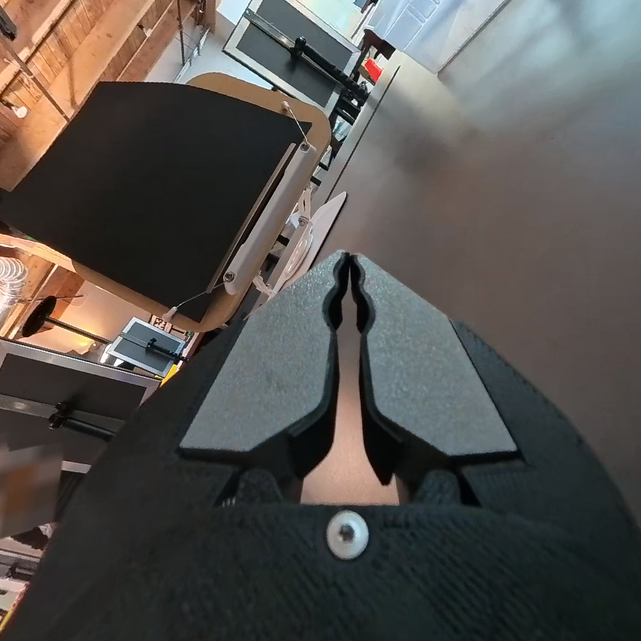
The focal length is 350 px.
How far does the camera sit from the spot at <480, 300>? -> about 16.9 cm
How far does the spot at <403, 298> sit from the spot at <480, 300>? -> about 8.8 cm
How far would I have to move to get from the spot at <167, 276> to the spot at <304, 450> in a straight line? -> about 41.1 cm
